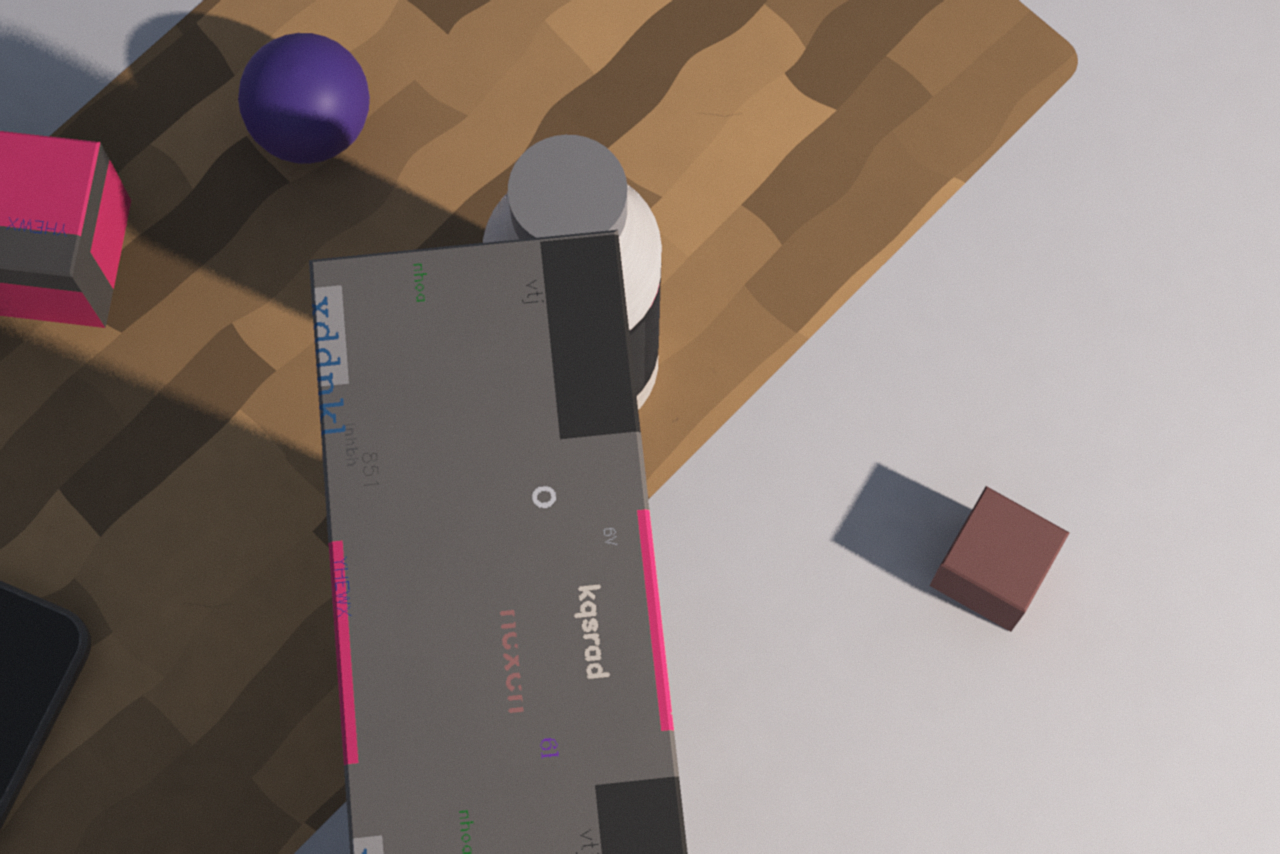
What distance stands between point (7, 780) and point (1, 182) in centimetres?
17.3

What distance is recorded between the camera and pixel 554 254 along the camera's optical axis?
1.365ft

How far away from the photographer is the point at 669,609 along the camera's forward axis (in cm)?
68.6

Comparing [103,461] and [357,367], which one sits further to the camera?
[103,461]

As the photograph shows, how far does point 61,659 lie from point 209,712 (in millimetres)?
45

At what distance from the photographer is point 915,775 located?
0.672 m

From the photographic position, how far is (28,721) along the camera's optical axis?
668mm

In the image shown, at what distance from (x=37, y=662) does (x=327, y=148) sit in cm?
17.5

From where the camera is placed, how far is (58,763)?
673mm

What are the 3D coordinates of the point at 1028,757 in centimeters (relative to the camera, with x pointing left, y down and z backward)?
(-11.3, 9.6, -67.4)

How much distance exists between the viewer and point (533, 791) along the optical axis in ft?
1.273

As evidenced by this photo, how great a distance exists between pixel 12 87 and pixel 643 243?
244mm

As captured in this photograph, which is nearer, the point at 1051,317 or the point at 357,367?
the point at 357,367

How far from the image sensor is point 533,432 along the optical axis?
1.333 ft

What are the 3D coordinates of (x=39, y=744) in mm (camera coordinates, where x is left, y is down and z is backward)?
(173, 91, -669)

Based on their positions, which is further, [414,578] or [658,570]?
[658,570]

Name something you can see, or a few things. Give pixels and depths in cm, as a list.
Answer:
- ball (303, 98): 69.3 cm

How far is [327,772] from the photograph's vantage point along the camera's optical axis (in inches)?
26.45
